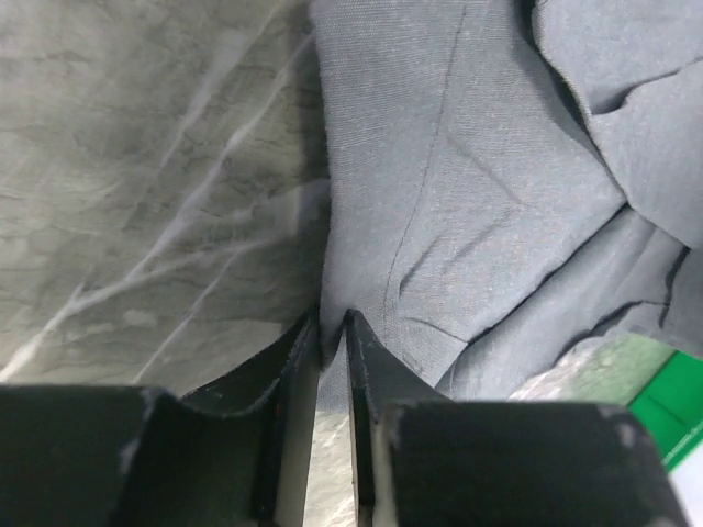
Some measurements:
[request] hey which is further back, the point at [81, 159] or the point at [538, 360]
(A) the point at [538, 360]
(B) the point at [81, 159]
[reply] (A) the point at [538, 360]
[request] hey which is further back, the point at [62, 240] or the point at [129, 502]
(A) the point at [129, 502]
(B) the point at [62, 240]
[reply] (B) the point at [62, 240]
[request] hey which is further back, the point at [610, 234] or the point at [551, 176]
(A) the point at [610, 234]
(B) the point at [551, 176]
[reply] (A) the point at [610, 234]
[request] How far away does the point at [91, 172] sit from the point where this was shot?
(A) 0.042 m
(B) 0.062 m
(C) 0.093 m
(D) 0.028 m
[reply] (C) 0.093 m
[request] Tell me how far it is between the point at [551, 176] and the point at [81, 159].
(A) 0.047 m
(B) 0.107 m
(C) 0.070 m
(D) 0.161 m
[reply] (D) 0.161 m
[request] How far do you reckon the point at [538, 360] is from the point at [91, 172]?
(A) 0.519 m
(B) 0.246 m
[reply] (B) 0.246 m
